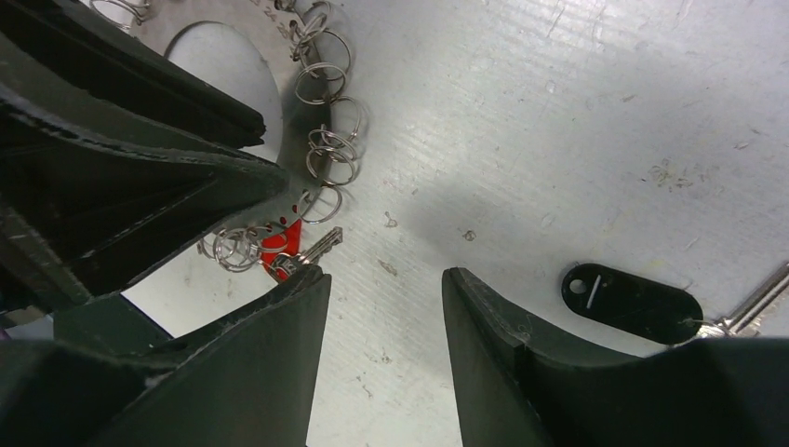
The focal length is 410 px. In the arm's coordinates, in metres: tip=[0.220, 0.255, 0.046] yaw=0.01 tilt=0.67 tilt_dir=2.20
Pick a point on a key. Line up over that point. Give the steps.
Key: pixel (747, 318)
Spot straight below the gripper: (421, 235)
Gap right in the image ~ 0.123 m
Gap up in the image ~ -0.011 m
Image right, in the arm's axes = (cos(yaw), sin(yaw)) = (cos(0.01), sin(0.01)) = (1.000, 0.010)
Image up, in the arm's axes = (-sin(yaw), cos(yaw)) = (-0.010, 1.000)
Move = gap right * image right + gap up * image up = 0.123 * (1.000, 0.010) + (-0.011) * (-0.010, 1.000) = (0.123, -0.010) m
Target = tip + move = (0.220, 0.255) + (0.123, -0.010) = (0.343, 0.245) m
Distance to move = sqrt(0.123**2 + (-0.010)**2) = 0.123 m
Already lined up (within 0.02 m)? 0.123 >= 0.02, so no
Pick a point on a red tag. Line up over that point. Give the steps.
Red tag: pixel (281, 244)
Spot straight below the gripper: (421, 235)
Gap right in the image ~ -0.079 m
Gap up in the image ~ -0.018 m
Image right, in the arm's axes = (cos(yaw), sin(yaw)) = (cos(0.01), sin(0.01)) = (1.000, 0.010)
Image up, in the arm's axes = (-sin(yaw), cos(yaw)) = (-0.010, 1.000)
Move = gap right * image right + gap up * image up = -0.079 * (1.000, 0.010) + (-0.018) * (-0.010, 1.000) = (-0.079, -0.019) m
Target = tip + move = (0.220, 0.255) + (-0.079, -0.019) = (0.141, 0.236) m
Distance to move = sqrt((-0.079)**2 + (-0.019)**2) = 0.081 m
Already lined up (within 0.02 m)? 0.081 >= 0.02, so no
